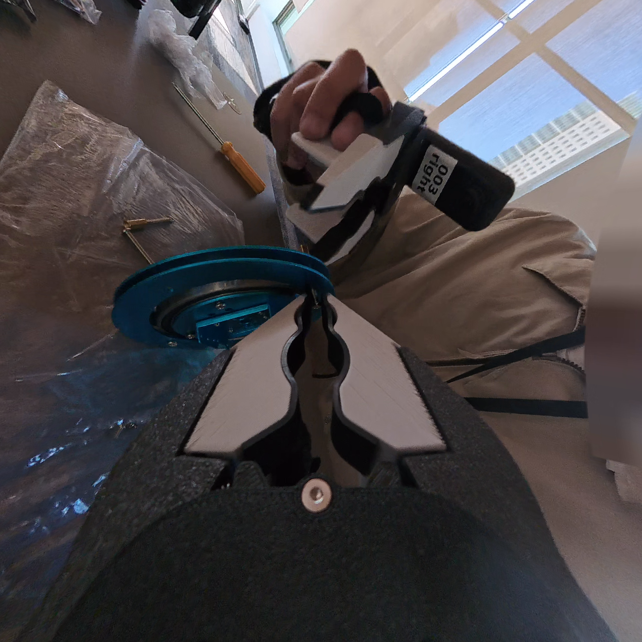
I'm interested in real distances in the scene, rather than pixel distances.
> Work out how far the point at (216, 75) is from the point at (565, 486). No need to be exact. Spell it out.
sixty-nine centimetres
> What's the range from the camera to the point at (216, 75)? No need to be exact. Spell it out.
forty-four centimetres
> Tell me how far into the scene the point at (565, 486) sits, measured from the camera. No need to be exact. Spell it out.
twenty-one centimetres
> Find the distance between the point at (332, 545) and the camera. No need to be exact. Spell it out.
five centimetres
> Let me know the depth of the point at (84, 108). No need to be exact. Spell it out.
twenty-one centimetres
